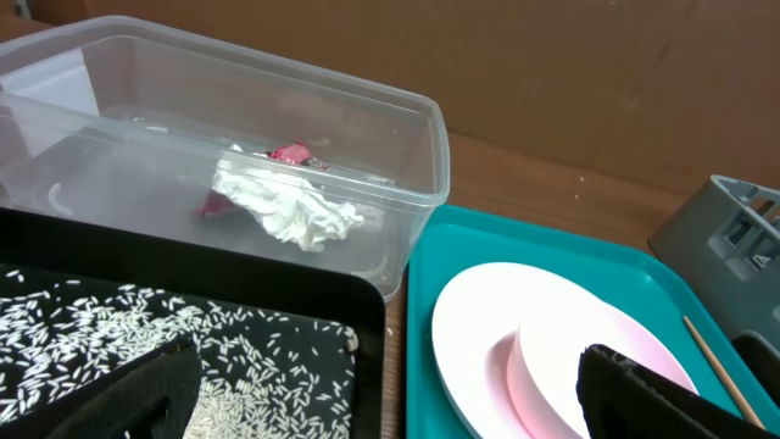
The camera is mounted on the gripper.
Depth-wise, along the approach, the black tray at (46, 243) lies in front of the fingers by 14.4 cm.
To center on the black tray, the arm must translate left.
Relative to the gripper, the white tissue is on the left.
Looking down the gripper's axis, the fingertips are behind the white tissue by 17.4 cm.
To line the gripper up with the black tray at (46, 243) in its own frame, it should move 21.7 cm to the left and 5.0 cm down.
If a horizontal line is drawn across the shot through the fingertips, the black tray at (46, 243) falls above it.
